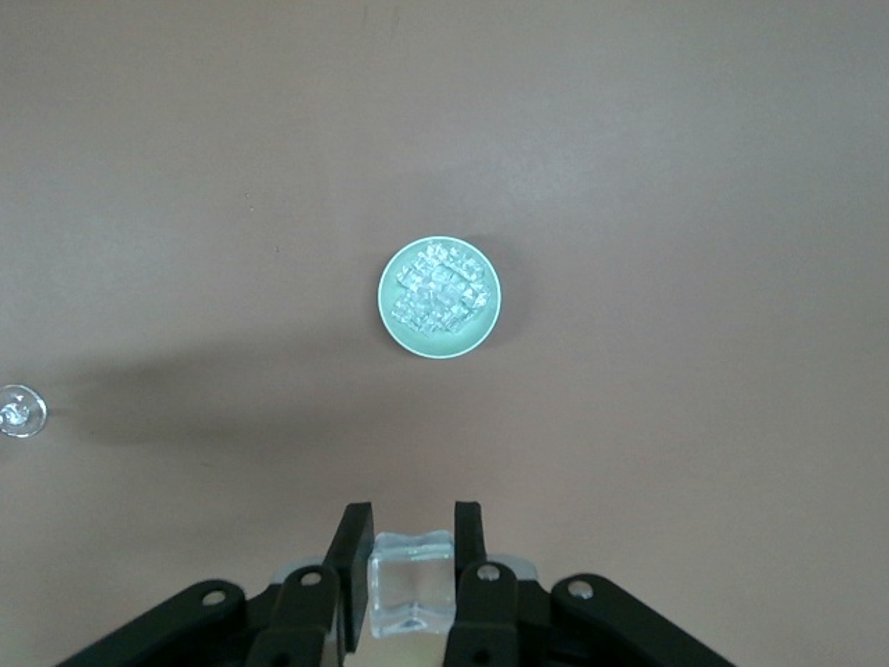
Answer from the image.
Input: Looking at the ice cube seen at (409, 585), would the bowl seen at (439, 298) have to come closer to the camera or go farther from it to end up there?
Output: closer
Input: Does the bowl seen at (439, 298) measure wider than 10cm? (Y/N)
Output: Y
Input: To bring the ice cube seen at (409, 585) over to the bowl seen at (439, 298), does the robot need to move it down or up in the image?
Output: up
